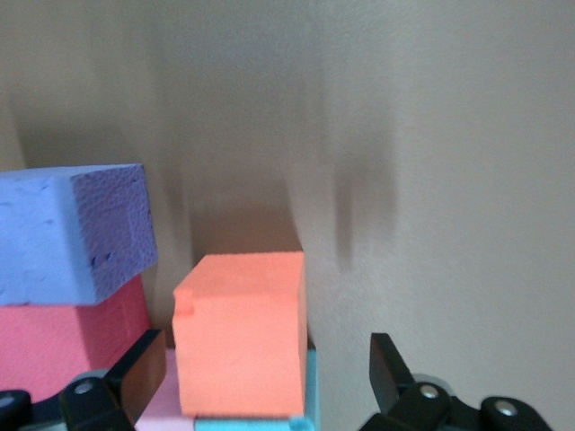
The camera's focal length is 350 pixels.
I'm the arm. In my wrist camera, how far is the orange block seen at column 242, row 347 above or below where I'm pointing? -> Up by 0.9 cm.
What's the lateral misalignment of the orange block seen at column 242, row 347 relative to the jaws? -> Left by 1.0 cm.
